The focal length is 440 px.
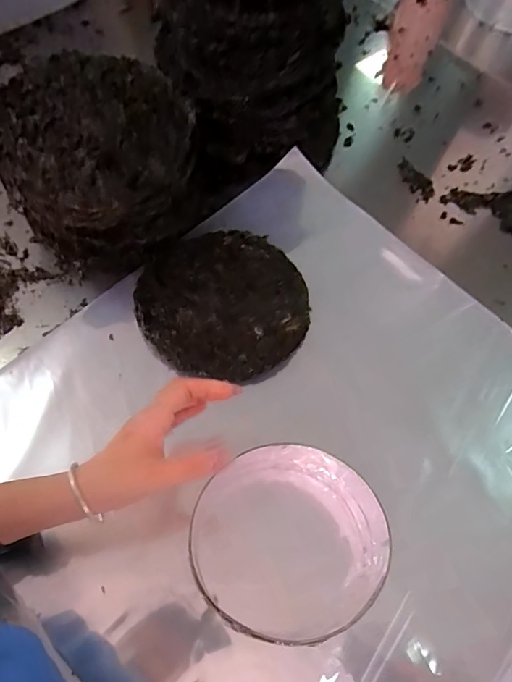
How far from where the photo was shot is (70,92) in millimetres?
532

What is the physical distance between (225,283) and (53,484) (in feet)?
1.038

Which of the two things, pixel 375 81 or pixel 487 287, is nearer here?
pixel 487 287

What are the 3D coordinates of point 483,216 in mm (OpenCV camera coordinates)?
(294, -136, 685)

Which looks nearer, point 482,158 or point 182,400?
point 182,400

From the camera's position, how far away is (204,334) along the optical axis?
0.507 meters

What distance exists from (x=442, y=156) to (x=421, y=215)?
0.110m

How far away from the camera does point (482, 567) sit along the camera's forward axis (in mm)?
418

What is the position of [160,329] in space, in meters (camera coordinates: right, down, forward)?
(-0.109, 0.000, 0.504)

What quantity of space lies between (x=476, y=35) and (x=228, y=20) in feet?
1.826

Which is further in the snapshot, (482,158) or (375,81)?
(375,81)

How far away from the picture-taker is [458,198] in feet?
2.283

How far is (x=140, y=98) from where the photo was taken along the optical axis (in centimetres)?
54.3

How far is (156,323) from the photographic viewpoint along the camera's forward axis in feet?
1.666

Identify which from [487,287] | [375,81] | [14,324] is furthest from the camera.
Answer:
[375,81]

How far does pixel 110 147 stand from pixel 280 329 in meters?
0.250

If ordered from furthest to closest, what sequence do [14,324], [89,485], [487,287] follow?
[487,287]
[14,324]
[89,485]

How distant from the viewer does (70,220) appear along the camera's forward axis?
0.490m

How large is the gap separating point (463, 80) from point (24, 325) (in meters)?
0.754

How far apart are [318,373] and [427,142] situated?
0.404 metres

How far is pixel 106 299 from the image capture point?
0.525 meters

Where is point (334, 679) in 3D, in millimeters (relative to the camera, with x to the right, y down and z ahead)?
(73, 311, 334)

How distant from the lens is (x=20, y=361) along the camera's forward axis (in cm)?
46.8
